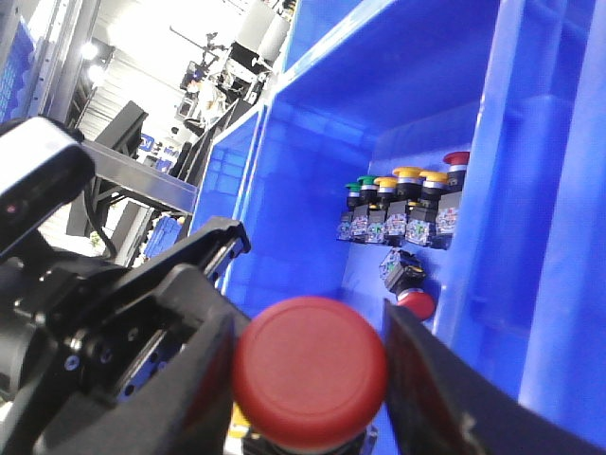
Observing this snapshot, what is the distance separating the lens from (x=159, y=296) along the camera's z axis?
185 mm

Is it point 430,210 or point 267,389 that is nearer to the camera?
point 267,389

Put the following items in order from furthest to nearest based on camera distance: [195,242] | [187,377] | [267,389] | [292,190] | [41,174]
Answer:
[292,190] > [195,242] > [41,174] > [267,389] > [187,377]

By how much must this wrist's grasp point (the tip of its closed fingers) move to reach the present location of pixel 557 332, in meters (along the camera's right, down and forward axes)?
(0.080, 0.005, 0.033)

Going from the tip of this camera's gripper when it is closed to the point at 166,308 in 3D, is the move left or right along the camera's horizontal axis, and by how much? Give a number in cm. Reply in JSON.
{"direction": "left", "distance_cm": 5.8}

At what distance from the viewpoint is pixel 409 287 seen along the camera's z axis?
17.72 inches

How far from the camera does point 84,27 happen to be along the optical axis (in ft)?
3.080

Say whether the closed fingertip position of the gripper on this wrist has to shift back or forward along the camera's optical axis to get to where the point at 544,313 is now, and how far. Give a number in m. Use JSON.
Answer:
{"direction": "forward", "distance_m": 0.038}

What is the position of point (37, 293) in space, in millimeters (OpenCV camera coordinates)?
(-97, 27, 168)

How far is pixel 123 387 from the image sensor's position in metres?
0.175

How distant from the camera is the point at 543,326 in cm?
15.4

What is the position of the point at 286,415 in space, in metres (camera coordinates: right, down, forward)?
(-0.004, 0.044, 0.104)

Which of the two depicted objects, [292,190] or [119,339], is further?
[292,190]

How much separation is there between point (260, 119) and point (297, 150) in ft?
0.202

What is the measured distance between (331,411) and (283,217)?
0.490 m

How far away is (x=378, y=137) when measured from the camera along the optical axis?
618mm

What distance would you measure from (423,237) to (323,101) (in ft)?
0.691

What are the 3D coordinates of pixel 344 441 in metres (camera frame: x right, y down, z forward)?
(0.008, 0.050, 0.105)

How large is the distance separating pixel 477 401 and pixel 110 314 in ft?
0.495

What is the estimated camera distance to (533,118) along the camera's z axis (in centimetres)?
19.6

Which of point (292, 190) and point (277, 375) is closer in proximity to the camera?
point (277, 375)

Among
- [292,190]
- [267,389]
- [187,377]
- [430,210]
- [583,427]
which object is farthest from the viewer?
[292,190]

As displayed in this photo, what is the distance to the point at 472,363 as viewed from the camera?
188mm

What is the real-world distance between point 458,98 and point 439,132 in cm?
4.8

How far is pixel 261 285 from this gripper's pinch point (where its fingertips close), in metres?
0.464

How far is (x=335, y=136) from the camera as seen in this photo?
0.613 metres

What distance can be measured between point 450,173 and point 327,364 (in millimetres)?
339
